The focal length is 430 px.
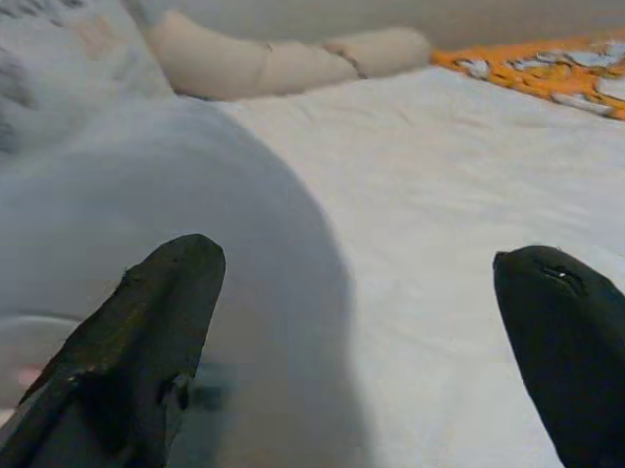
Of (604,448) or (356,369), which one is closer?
(604,448)

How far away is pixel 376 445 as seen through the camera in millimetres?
275

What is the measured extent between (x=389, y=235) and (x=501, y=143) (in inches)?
13.17

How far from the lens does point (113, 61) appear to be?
1.710 ft

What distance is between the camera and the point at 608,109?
0.74 meters

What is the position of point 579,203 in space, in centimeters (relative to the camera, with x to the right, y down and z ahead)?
(32.5, -3.8, 50.9)

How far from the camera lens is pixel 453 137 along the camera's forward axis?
2.379 ft

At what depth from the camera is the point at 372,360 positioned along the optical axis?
1.095ft

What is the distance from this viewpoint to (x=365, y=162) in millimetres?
673

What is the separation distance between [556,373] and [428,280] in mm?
344

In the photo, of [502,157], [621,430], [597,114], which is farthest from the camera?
[597,114]

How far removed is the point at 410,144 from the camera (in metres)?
0.72

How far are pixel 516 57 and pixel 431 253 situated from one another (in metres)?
0.96

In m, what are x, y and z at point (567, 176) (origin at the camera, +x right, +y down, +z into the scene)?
(0.347, -0.078, 0.568)

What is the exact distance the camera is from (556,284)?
0.252 ft

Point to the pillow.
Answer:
(211, 63)

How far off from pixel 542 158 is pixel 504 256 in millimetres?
615

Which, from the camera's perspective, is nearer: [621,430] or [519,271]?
[621,430]
